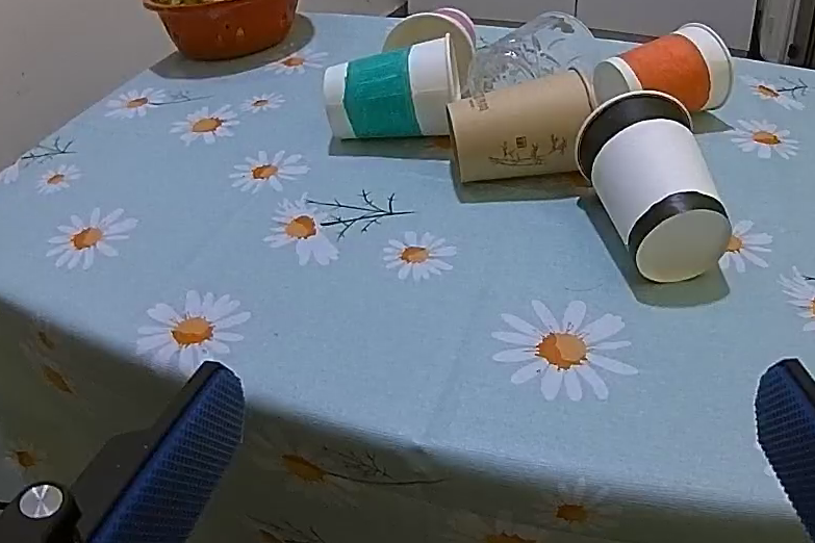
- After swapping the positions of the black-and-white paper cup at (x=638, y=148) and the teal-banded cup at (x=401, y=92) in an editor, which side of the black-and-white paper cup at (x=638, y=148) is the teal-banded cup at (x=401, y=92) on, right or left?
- Right
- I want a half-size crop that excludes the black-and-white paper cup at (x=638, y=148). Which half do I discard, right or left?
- Right
